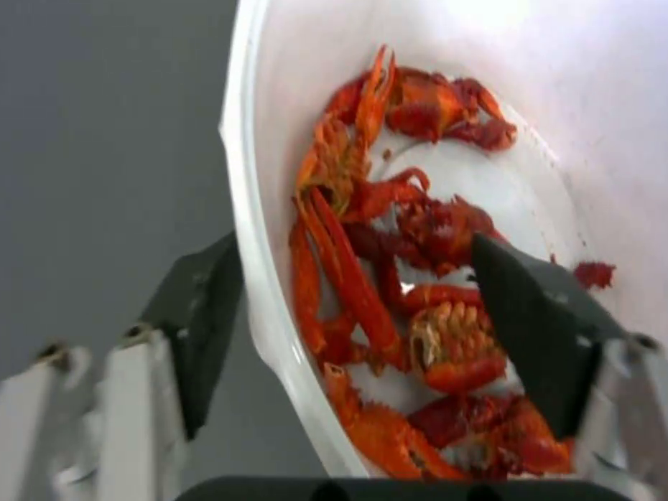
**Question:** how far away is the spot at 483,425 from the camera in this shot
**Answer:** I'd say 14.8 cm.

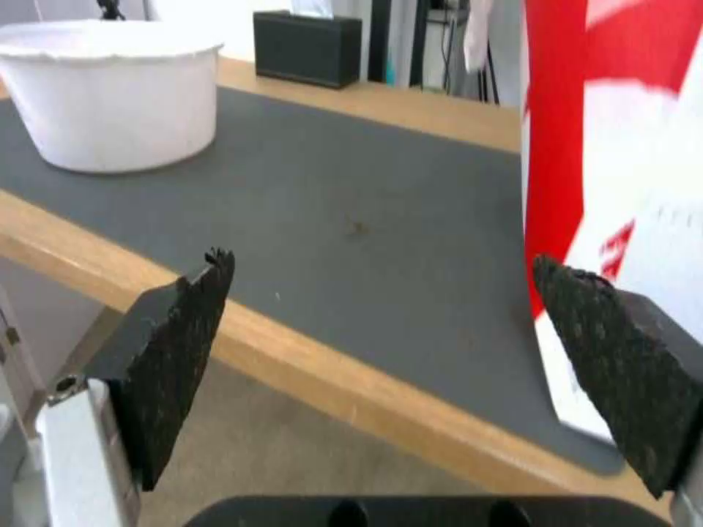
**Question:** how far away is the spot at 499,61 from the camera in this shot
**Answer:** I'd say 262.9 cm.

